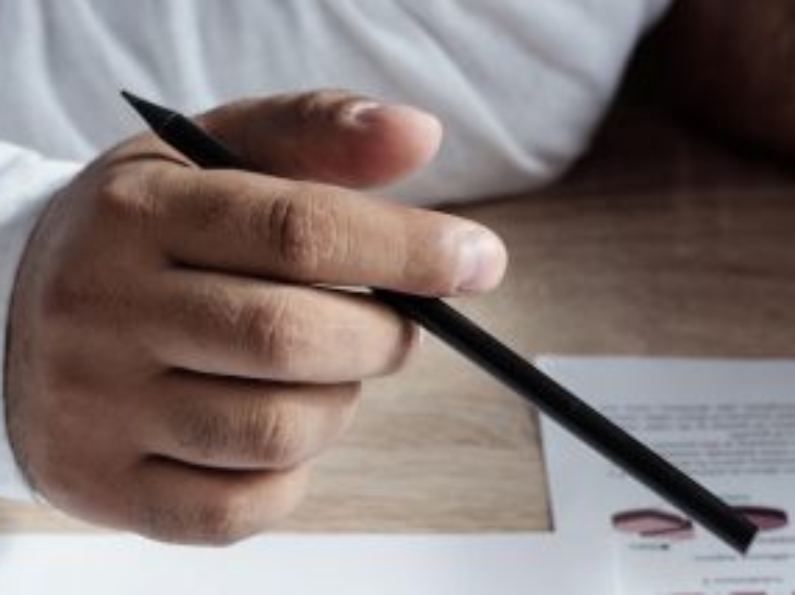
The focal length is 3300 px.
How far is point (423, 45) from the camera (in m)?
0.83
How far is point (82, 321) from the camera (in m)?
0.71
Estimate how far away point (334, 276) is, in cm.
68.9
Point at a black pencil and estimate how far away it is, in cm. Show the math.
Location: (498, 360)
Edge pixels: (126, 93), (749, 543)
Apparent size = sqrt((749 - 126)^2 + (543 - 93)^2) = 769 px
Physical size ≈ 16.5 cm
Distance from the camera = focal length * physical size / apparent size = 3300 * 16.5 / 769 = 70.8 cm
